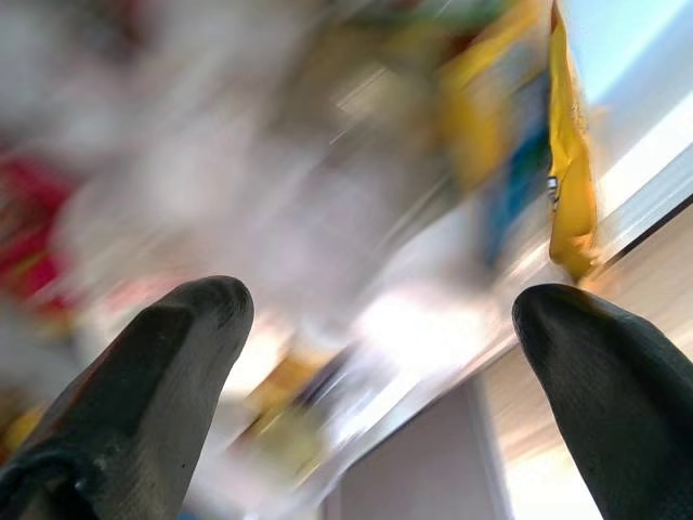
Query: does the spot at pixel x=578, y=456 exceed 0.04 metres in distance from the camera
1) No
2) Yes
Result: 2
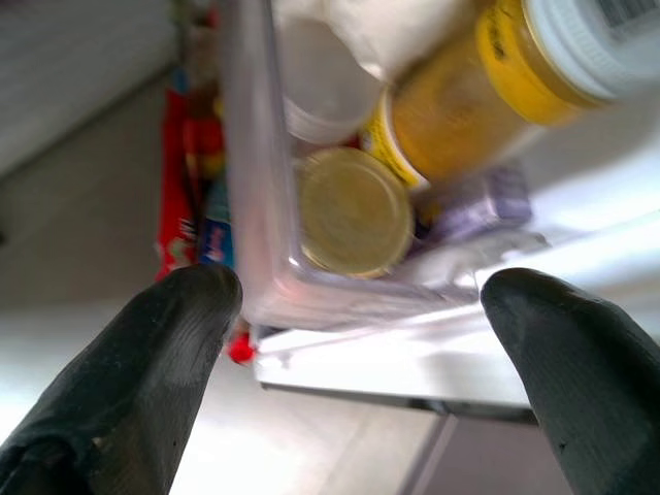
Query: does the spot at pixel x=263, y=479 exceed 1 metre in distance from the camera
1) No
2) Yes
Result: 1
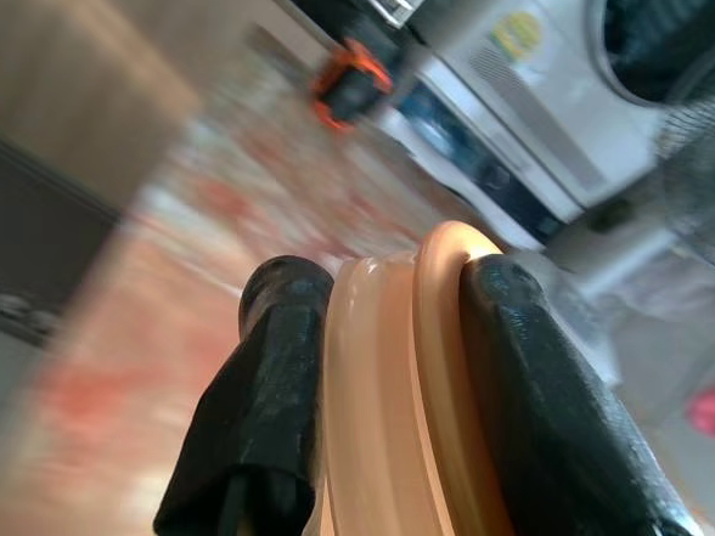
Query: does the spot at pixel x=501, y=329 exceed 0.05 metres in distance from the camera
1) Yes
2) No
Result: 1
